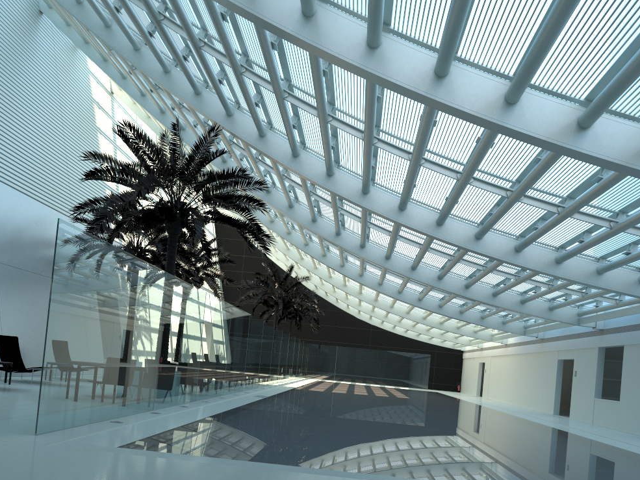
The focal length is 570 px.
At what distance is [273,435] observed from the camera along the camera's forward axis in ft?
28.6

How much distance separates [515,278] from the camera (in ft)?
53.7

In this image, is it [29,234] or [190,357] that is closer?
[190,357]

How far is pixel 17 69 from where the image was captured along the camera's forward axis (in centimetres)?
1992

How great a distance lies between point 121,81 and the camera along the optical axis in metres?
21.7

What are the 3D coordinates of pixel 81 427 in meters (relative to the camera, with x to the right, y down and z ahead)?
(-3.27, 2.54, 7.42)

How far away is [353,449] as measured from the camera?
26.1ft

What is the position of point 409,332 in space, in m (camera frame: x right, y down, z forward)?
(6.83, 7.01, 42.93)

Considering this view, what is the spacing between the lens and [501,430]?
13425 millimetres

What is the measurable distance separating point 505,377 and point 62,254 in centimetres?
2745

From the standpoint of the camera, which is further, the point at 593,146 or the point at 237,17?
the point at 237,17

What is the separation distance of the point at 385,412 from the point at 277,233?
12558 mm

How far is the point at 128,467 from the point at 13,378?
38.6 ft

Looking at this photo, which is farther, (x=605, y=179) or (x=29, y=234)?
(x=29, y=234)

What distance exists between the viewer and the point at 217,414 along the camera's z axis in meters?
11.2

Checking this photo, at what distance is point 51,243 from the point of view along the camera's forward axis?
19616mm

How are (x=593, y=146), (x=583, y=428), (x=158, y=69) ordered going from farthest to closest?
(x=583, y=428)
(x=158, y=69)
(x=593, y=146)

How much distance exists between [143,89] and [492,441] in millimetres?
15512

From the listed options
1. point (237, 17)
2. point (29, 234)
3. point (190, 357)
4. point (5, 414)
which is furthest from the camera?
point (29, 234)

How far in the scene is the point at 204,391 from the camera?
45.6 feet

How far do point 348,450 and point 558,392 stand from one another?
17371mm

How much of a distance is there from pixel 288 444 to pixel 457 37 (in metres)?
5.65

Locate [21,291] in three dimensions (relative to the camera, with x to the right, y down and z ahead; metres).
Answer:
(-9.03, 1.57, 17.16)
